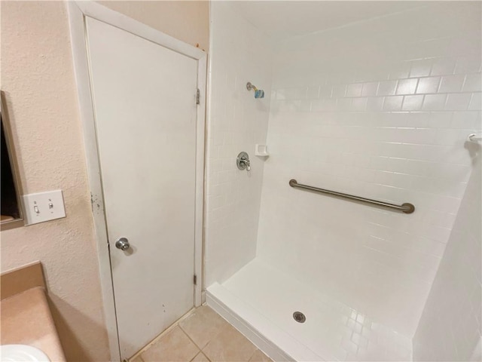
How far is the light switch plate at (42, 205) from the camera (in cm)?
77.6
